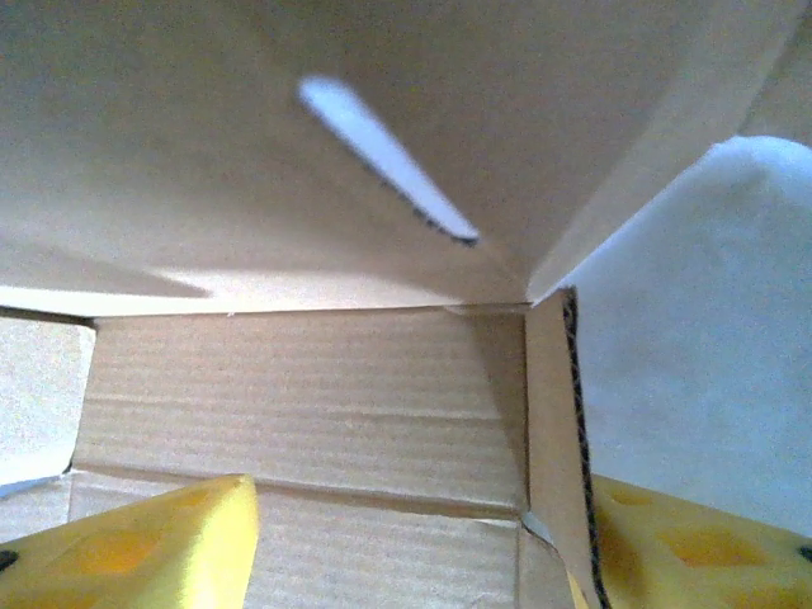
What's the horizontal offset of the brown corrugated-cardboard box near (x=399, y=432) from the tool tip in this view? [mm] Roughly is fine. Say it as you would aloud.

Two millimetres left

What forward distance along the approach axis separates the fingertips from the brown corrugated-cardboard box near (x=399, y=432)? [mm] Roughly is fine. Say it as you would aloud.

Thirty-one millimetres

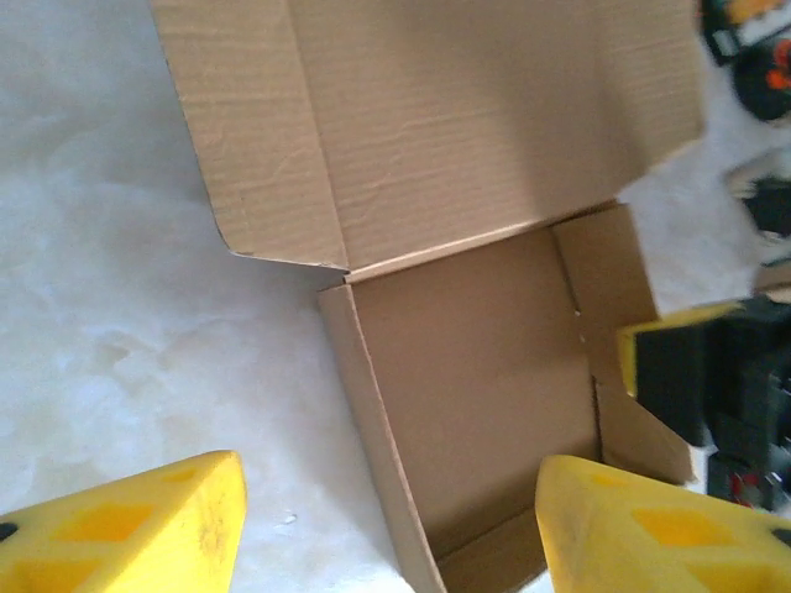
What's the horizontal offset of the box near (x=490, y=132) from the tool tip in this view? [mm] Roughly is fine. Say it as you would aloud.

Forty-one millimetres right

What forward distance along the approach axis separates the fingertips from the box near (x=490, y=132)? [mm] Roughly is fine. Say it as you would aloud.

One hundred forty-six millimetres

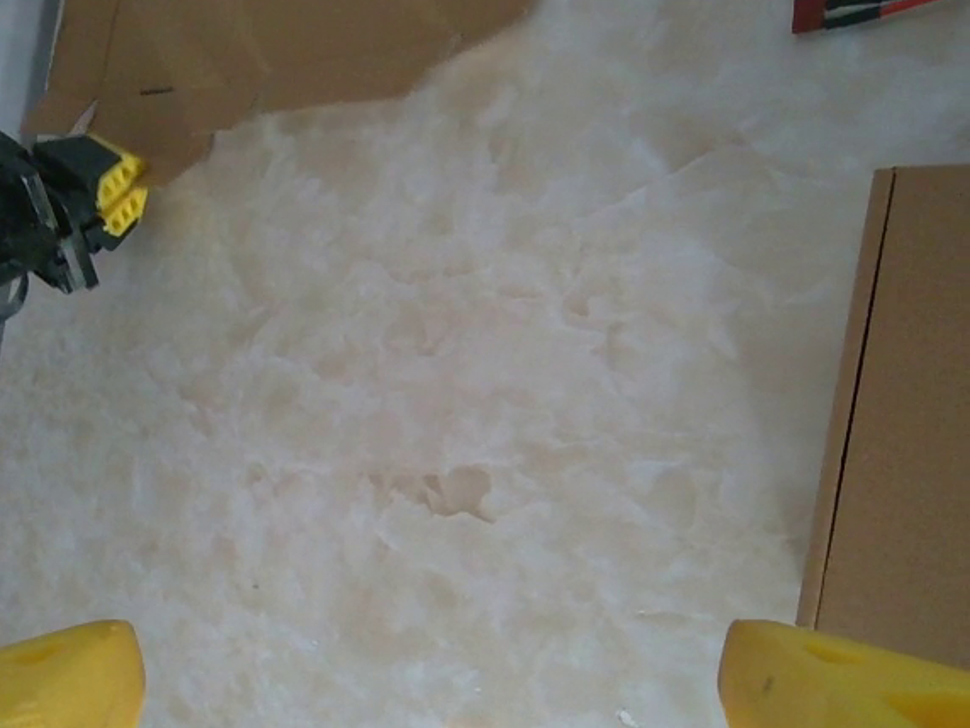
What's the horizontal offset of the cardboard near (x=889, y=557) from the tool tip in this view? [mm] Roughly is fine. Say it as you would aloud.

One hundred forty millimetres right

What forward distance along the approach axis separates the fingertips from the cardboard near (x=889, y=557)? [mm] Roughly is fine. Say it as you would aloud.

Ninety millimetres

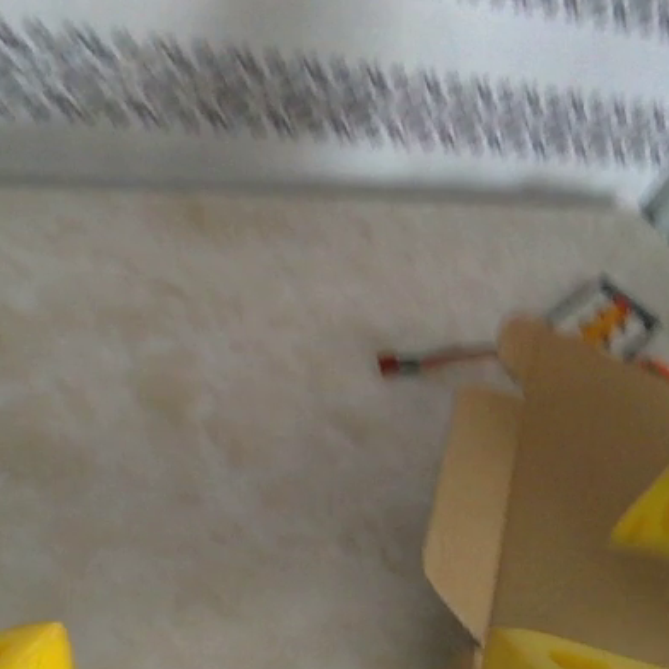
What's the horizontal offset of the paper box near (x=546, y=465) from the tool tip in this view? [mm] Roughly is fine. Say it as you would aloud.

One hundred forty-nine millimetres right

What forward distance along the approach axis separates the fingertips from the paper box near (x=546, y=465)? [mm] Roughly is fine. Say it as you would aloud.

Two hundred fifty-three millimetres

